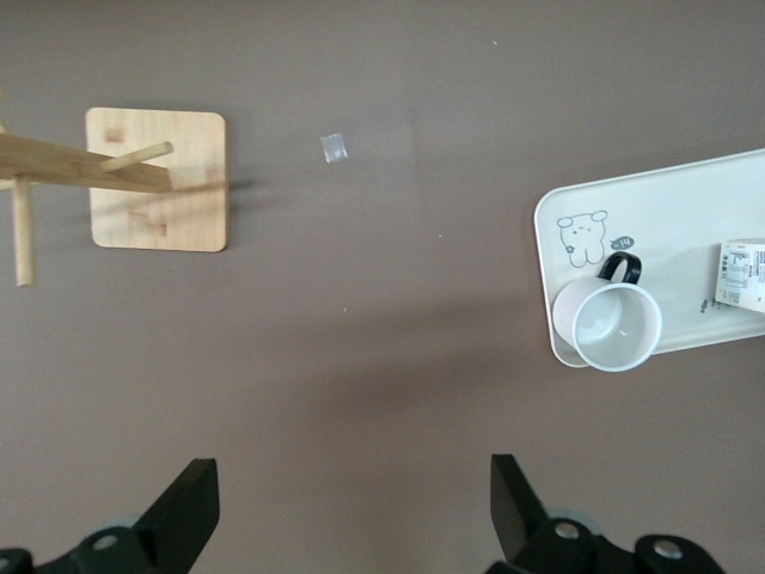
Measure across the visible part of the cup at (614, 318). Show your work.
Physical span ~ 10.9 cm
Edge pixels: (586, 277), (643, 361)
Span in the image = sqrt((643 - 586)**2 + (361 - 277)**2) = 102 px
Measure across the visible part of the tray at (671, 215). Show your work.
Physical span ~ 22.1 cm
Edge pixels: (644, 172), (676, 349)
Span in the image = sqrt((676 - 644)**2 + (349 - 172)**2) = 180 px
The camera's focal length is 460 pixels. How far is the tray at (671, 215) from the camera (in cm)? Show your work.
Distance from the camera = focal length * physical span / span in the image = 460 * 22.1 / 180 = 56.5 cm
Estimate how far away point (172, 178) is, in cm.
54.2
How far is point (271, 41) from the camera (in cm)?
52.2
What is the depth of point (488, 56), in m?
0.521
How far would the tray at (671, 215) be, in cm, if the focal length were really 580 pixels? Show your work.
Distance from the camera = focal length * physical span / span in the image = 580 * 22.1 / 180 = 71.2 cm
